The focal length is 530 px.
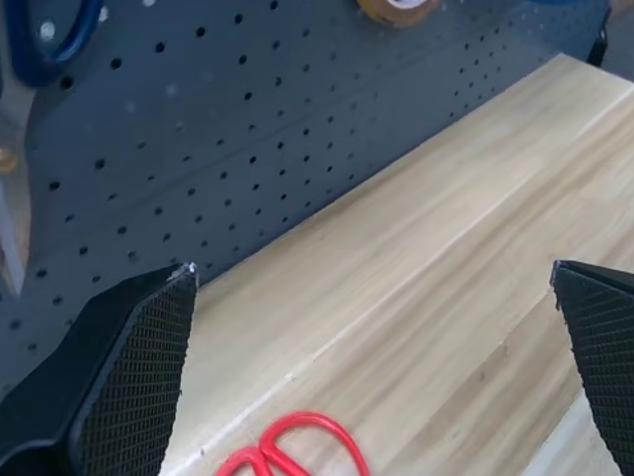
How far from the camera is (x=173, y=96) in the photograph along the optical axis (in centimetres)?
27.5

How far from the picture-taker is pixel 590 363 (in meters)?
0.09

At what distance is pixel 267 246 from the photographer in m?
0.41

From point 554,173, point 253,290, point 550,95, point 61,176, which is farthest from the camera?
point 550,95

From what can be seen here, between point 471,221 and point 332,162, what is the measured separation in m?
0.12

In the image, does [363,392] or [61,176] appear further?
[363,392]

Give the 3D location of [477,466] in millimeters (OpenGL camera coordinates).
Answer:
(93, -132, -300)

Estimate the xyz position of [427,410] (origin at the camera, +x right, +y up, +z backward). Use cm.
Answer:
(6.9, -10.7, -32.3)

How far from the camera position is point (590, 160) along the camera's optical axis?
0.48m

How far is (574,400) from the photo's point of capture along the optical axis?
12.70 inches

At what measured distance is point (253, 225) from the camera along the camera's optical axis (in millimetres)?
387

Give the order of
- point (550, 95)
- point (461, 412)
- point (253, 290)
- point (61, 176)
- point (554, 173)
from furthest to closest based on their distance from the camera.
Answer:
1. point (550, 95)
2. point (554, 173)
3. point (253, 290)
4. point (461, 412)
5. point (61, 176)

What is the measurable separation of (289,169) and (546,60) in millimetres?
378

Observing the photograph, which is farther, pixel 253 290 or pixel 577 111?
pixel 577 111

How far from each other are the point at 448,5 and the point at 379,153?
0.13 metres

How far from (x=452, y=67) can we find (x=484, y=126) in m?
0.08

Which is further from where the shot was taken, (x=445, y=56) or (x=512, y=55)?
(x=512, y=55)

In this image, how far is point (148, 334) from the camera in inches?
3.11

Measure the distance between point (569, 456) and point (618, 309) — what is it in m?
0.27

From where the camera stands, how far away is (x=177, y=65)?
26.6 cm

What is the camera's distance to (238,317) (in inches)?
14.58

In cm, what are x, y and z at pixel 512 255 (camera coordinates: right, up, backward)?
(15.2, -1.4, -40.1)

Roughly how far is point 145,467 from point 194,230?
0.923 feet
